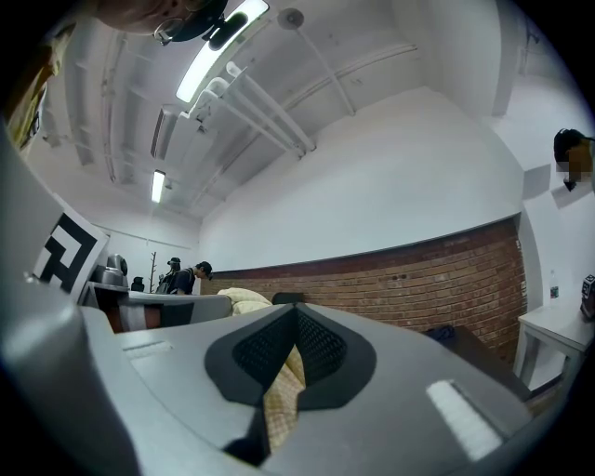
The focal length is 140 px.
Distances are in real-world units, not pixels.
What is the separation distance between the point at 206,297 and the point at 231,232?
261.1cm

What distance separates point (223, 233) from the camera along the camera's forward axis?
2.67 meters

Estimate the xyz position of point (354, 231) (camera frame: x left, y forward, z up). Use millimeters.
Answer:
(-469, 1116, 42)

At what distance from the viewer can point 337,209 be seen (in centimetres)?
125.5

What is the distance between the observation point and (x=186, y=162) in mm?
1518

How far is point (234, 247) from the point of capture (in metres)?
2.26

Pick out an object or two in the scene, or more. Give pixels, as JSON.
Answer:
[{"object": "cloth", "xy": [278, 399]}]

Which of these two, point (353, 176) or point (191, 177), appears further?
point (191, 177)

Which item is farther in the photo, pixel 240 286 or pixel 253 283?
pixel 240 286

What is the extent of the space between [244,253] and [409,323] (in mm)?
2092

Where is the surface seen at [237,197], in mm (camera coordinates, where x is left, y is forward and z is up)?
(1196, 2608, 764)

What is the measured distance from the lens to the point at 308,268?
4.785ft

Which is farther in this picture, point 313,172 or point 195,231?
point 195,231

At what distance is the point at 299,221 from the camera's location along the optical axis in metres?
1.50

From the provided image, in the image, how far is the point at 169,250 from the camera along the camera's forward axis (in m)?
3.00

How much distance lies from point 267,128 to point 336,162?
3.268ft

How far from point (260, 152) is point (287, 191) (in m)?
0.88

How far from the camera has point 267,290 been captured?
1.75 m
